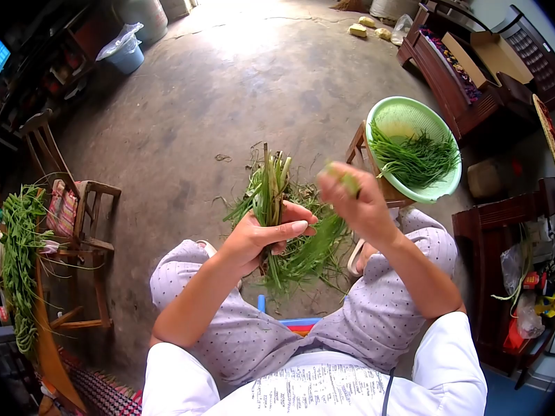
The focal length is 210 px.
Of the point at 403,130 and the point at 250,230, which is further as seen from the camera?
the point at 403,130

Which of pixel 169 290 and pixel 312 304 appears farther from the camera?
pixel 312 304

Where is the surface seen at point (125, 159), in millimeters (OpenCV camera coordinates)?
(-838, -270, 937)

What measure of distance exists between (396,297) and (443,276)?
0.140m

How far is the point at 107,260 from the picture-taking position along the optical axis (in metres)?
0.844

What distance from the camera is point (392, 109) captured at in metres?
0.539

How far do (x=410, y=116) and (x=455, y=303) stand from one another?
58.0cm

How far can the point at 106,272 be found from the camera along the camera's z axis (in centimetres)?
82.8

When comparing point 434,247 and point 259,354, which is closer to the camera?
point 434,247

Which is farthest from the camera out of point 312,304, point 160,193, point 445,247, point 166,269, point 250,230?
point 160,193

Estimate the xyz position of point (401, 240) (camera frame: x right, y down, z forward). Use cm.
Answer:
(15.2, 3.9, 22.9)

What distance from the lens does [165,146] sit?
36.80 inches

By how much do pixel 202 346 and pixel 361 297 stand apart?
0.374 metres

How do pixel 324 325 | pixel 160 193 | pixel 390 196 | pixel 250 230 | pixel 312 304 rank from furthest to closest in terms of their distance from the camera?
pixel 160 193, pixel 312 304, pixel 390 196, pixel 324 325, pixel 250 230

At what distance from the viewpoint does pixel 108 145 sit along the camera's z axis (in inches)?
38.07

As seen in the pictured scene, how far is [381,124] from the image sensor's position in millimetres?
572

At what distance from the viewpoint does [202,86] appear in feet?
3.267

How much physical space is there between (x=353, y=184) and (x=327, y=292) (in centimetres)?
68.4

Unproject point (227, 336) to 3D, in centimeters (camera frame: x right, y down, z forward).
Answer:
(-10.2, 26.1, 36.9)

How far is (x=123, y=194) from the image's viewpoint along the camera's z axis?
900 millimetres

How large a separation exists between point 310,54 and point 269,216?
1.192m

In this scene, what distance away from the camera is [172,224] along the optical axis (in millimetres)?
871

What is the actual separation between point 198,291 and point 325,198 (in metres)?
0.212
